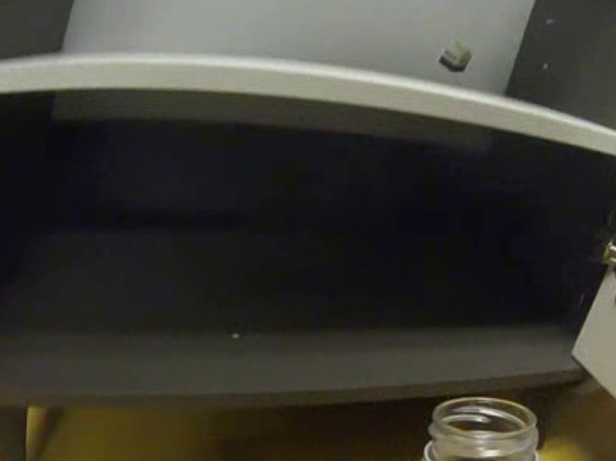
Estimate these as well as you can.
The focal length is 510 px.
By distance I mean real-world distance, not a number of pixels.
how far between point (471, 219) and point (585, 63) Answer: approx. 0.23 m
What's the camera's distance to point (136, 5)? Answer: approx. 0.43 m
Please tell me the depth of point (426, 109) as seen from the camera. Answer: approx. 0.23 m
